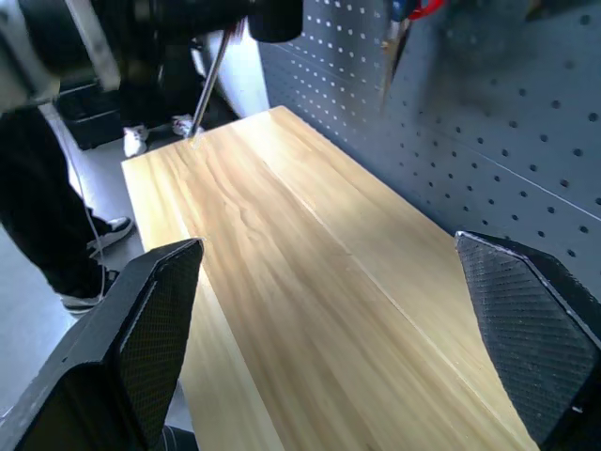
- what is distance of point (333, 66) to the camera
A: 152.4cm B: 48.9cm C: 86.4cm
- B: 48.9cm
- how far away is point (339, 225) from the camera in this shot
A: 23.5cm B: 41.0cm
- B: 41.0cm
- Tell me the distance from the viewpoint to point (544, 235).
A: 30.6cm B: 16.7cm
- A: 30.6cm
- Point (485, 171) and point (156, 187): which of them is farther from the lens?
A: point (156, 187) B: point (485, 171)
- A: point (156, 187)
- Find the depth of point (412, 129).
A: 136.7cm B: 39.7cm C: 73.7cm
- B: 39.7cm
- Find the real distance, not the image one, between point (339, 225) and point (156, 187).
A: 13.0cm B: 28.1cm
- B: 28.1cm
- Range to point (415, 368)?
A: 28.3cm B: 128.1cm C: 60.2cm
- A: 28.3cm
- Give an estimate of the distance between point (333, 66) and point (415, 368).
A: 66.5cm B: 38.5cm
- B: 38.5cm
